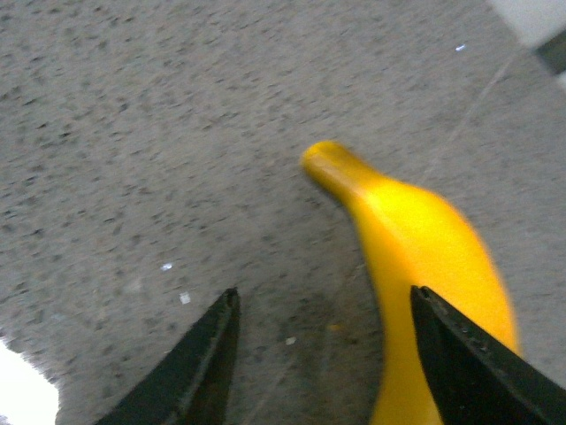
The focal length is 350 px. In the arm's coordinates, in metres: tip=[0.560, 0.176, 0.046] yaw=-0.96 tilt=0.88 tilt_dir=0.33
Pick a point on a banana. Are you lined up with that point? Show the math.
Banana: pixel (424, 257)
Where the gripper would land if lowered straight down: (285, 301)
Gap right in the image ≈ 0.037 m
Gap up in the image ≈ 0.013 m
Image right, in the arm's axes = (cos(yaw), sin(yaw)) = (cos(-0.96), sin(-0.96)) = (0.574, -0.819)
Image up, in the arm's axes = (-sin(yaw), cos(yaw)) = (0.819, 0.574)
Move = gap right · image right + gap up · image up = 0.037 · (0.574, -0.819) + 0.013 · (0.819, 0.574) = (0.032, -0.023) m
Target = tip + move = (0.560, 0.176) + (0.032, -0.023) = (0.592, 0.153) m
Distance to move = √(0.032² + (-0.023)²) = 0.039 m
Lined up (within 0.02 m)? 0.039 ≥ 0.02, so no
